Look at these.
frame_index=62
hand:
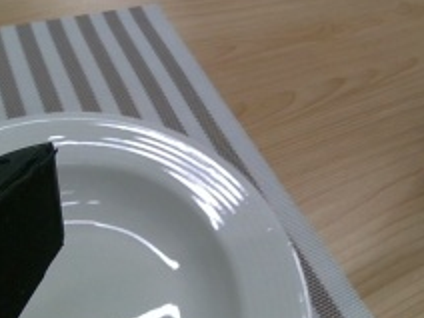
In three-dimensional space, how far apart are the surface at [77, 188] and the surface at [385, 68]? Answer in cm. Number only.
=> 26.9
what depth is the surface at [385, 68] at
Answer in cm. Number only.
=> 35.9
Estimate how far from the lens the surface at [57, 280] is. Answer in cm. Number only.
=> 21.2
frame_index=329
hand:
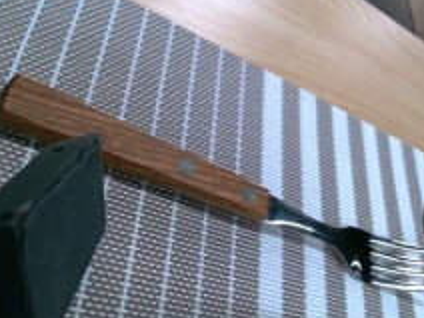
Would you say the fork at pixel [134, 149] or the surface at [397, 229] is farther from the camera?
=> surface at [397, 229]
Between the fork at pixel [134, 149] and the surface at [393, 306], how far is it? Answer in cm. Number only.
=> 13.8
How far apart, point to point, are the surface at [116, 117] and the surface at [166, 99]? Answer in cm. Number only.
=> 2.4
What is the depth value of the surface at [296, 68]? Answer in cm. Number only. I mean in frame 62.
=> 34.5
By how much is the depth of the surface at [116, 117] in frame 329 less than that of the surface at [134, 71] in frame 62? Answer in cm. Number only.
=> 16.1
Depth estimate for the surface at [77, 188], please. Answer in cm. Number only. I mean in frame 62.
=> 23.0
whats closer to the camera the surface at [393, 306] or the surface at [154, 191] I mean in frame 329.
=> surface at [154, 191]
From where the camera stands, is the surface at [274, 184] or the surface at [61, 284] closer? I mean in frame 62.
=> surface at [61, 284]
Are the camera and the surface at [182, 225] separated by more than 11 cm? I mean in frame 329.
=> yes
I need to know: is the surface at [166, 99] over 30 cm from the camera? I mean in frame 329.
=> no
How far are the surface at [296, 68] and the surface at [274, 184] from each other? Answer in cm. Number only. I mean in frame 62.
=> 11.9
